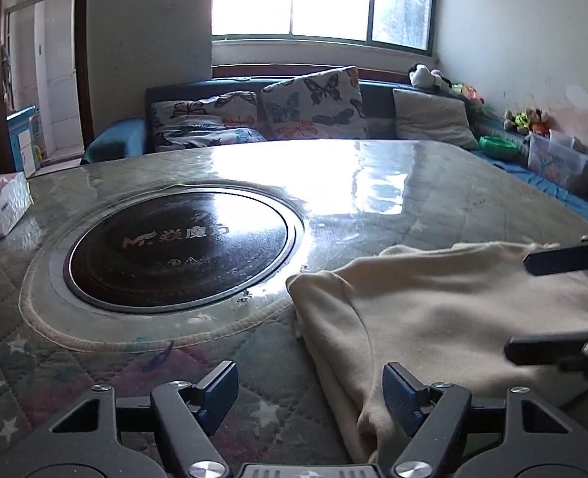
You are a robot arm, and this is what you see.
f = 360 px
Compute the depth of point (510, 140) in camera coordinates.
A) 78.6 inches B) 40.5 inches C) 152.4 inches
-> A
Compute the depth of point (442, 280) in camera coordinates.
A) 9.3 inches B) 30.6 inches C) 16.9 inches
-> A
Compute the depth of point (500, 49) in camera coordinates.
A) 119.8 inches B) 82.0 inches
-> B
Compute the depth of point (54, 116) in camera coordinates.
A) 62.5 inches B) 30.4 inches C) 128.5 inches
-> C
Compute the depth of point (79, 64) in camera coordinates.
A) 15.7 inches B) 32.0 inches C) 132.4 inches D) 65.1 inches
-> D
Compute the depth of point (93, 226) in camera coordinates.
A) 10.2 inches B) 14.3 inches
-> B
